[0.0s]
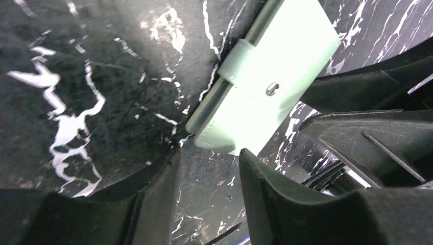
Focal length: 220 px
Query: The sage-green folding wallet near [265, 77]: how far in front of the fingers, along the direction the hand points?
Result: 2.1 centimetres.
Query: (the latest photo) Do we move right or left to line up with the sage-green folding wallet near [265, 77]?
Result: Right.
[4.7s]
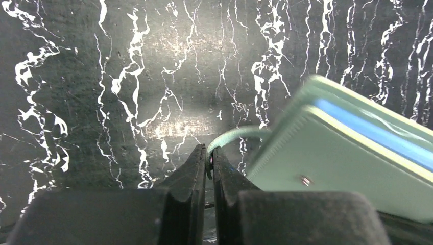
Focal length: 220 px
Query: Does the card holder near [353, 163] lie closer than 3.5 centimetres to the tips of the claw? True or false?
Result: False.
